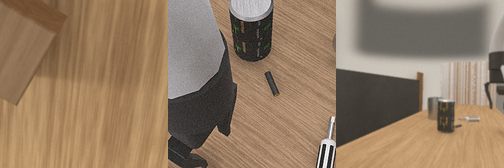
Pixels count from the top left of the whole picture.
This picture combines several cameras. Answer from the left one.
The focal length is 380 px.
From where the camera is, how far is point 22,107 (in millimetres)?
167

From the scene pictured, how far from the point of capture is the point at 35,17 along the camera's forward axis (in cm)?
12.4

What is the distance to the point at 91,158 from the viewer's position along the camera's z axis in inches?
6.85

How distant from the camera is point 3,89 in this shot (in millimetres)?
130

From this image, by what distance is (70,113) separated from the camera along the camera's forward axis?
167 millimetres

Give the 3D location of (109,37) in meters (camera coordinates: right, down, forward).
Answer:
(0.010, -0.019, 0.154)

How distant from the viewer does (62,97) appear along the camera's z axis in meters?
0.164

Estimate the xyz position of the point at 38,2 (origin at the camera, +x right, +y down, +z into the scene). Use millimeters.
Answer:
(-17, -31, 145)

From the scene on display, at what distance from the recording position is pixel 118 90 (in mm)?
161

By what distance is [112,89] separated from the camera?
0.529ft
